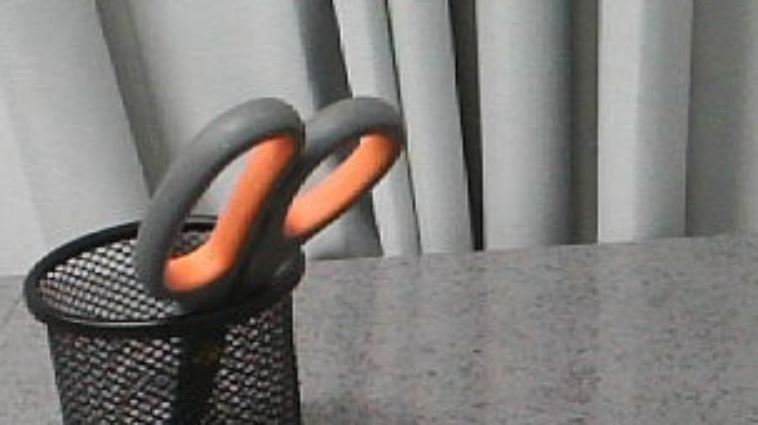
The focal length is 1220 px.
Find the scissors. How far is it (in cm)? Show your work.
Position in the image: (271, 216)
Edges: (149, 291), (346, 100)
Size in pixels = √((346 − 149)² + (291 − 100)²) = 274 px
Actual size ≈ 7.5 cm
Distance from the camera = focal length × actual size / size in pixels = 1220 × 7.5 / 274 = 33.4 cm
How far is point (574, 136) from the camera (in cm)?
63.0
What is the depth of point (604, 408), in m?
0.465
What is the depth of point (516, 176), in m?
0.627
